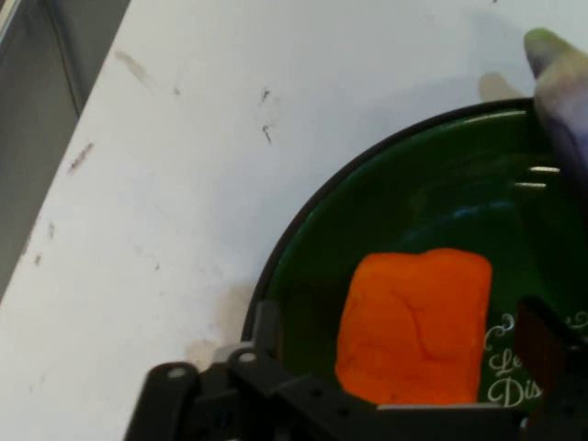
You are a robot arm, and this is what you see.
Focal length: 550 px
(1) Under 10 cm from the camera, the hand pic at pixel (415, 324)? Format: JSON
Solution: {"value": false}
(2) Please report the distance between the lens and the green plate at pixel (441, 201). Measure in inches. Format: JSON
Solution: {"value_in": 9.3}
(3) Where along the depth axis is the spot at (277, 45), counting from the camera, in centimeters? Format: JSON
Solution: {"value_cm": 27.6}
